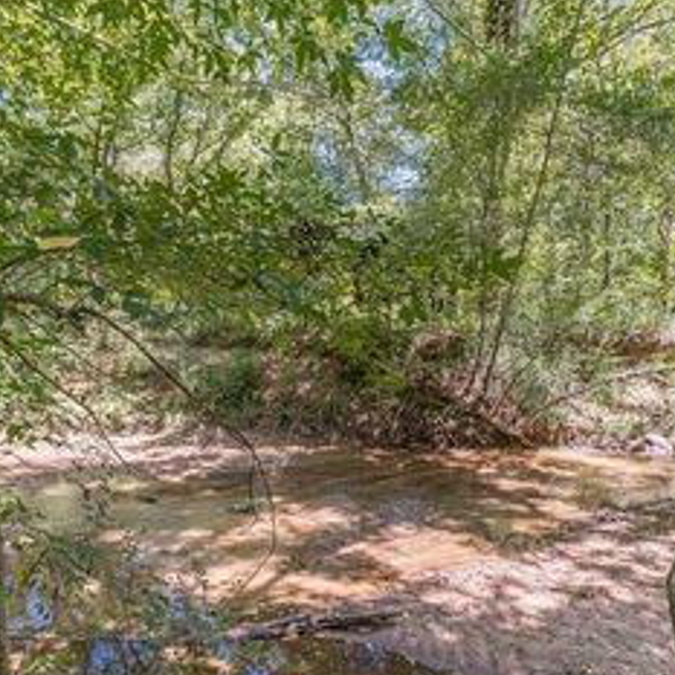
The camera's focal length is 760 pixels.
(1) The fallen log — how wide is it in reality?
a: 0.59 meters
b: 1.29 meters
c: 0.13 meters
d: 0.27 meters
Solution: c
